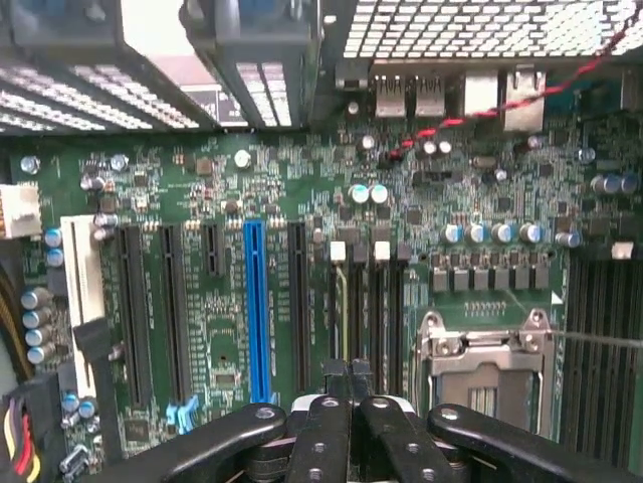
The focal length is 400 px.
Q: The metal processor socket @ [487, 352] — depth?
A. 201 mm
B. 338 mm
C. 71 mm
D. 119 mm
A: A
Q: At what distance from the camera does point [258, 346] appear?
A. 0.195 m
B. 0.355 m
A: A
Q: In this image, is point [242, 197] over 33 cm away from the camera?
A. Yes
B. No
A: B
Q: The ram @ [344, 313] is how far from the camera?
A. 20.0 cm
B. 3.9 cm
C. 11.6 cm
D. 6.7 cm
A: A
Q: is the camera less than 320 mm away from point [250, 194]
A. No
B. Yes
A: B
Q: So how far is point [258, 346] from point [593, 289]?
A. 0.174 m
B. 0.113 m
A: A
